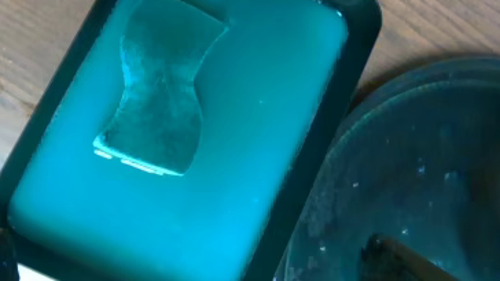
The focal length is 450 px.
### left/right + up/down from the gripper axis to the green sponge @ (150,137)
Left 2.6cm, down 8.4cm.

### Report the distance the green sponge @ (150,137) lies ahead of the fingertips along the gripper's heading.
Approx. 18.7cm.

